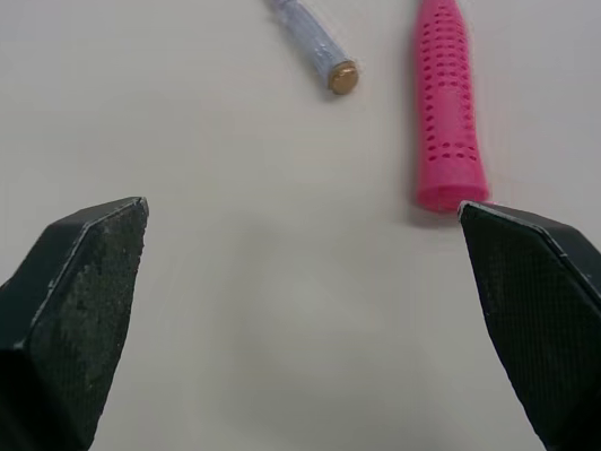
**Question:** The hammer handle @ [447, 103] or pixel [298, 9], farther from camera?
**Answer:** pixel [298, 9]

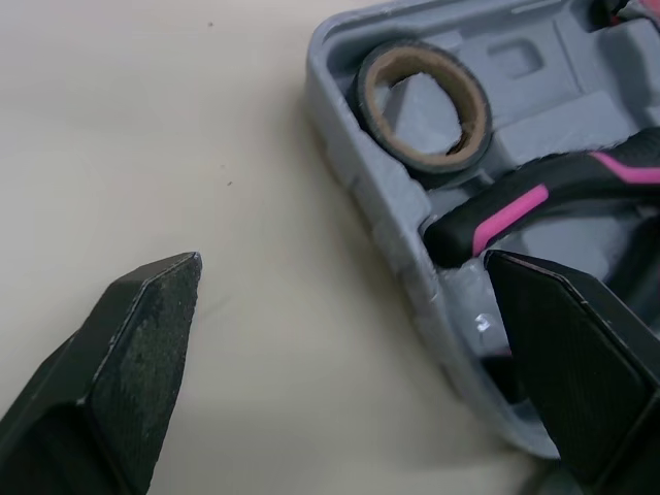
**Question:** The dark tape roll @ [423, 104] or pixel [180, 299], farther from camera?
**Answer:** the dark tape roll @ [423, 104]

